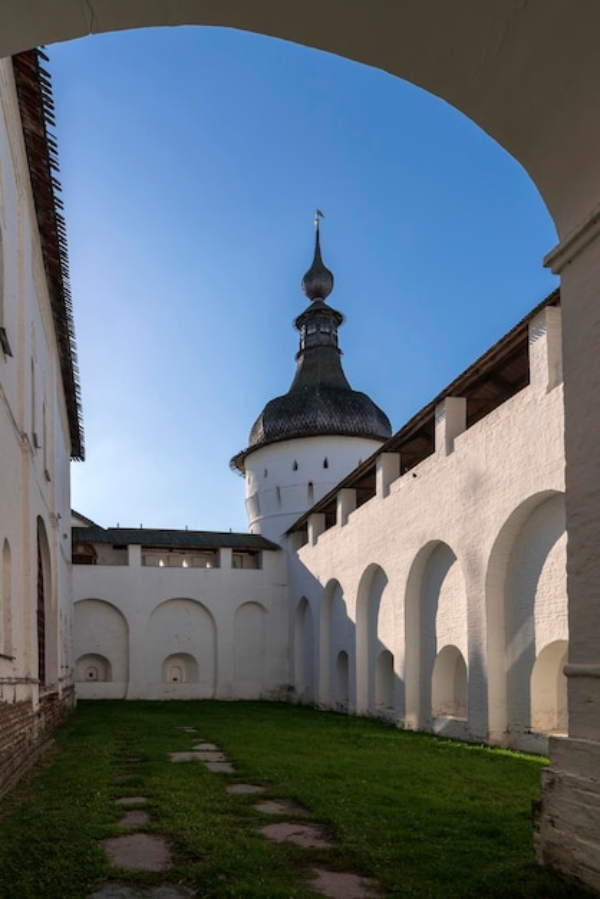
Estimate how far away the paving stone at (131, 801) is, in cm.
691.4
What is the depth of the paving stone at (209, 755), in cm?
1035.9
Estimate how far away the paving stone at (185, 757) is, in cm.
1019.5
